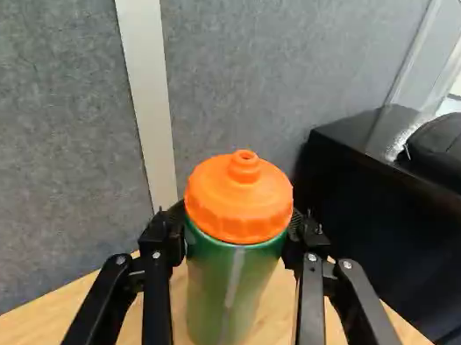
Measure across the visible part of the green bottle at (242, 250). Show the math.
True size ≈ 5.7 cm
Edge pixels: (187, 252), (281, 250)
Size in pixels = sqrt((281 - 187)^2 + (252 - 250)^2) = 94 px
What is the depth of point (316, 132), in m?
0.471
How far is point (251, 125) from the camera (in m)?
0.367
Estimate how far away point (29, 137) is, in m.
0.191
